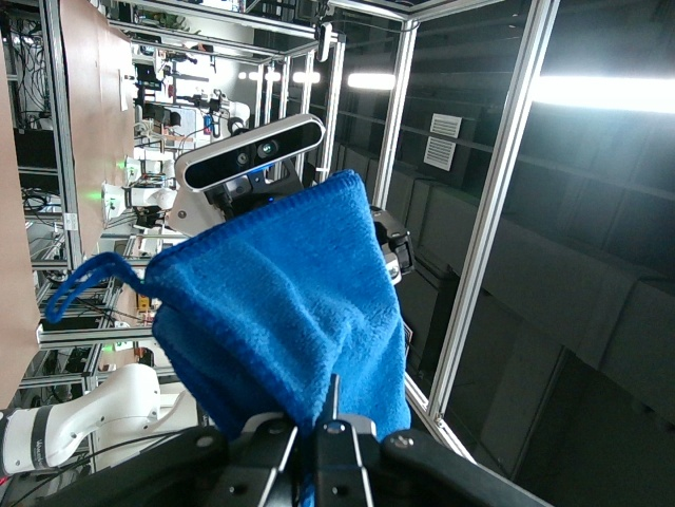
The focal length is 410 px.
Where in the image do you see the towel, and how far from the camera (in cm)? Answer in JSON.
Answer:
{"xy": [286, 306], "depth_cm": 12.6}

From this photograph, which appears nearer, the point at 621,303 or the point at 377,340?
the point at 377,340

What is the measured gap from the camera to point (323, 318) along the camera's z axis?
0.439 ft

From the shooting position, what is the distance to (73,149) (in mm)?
1638

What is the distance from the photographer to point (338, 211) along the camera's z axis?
0.145m

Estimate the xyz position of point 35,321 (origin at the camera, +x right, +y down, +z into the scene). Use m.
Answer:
(-0.979, 0.204, 1.298)

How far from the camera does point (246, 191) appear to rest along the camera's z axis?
25.1cm

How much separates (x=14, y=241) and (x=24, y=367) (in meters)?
0.373

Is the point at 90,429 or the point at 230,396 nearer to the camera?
the point at 230,396

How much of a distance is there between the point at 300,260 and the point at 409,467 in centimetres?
7.0

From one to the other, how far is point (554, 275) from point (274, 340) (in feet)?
7.621

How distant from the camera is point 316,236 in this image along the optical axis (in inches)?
5.56

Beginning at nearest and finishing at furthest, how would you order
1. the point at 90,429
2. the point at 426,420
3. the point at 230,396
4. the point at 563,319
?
the point at 230,396 → the point at 90,429 → the point at 426,420 → the point at 563,319

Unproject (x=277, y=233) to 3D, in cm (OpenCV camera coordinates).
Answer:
(-2.1, -0.8, 13.4)

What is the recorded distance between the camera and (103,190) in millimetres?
2204

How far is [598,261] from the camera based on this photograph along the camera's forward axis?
1.919 metres

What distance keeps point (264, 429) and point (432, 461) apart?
48mm

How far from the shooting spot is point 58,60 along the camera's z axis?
1516 millimetres
